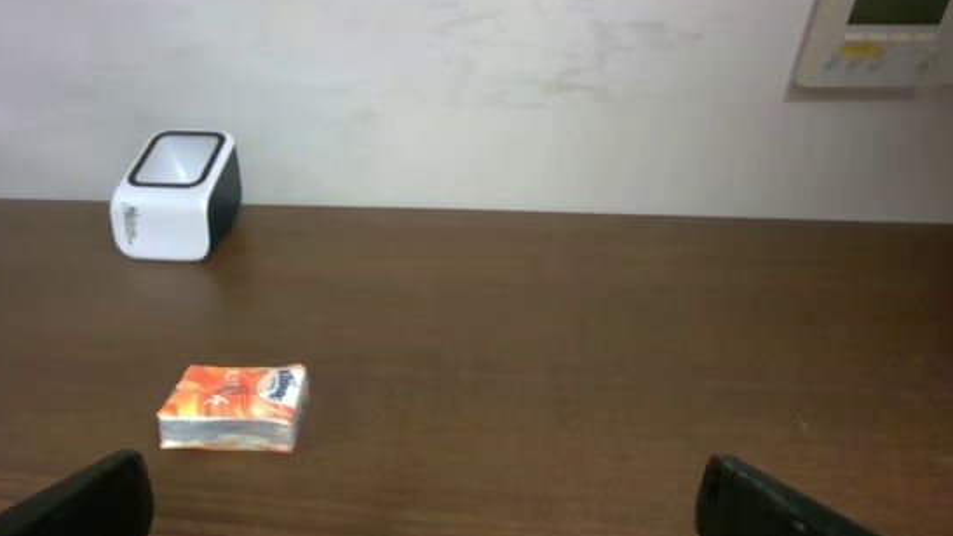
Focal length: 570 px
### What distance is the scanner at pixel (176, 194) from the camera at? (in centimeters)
49.2cm

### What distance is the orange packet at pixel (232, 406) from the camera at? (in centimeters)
31.0cm

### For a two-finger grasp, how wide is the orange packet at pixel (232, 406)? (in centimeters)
4.7cm

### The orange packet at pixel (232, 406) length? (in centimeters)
7.9cm

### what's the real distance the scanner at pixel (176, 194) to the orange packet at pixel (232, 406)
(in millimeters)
256mm

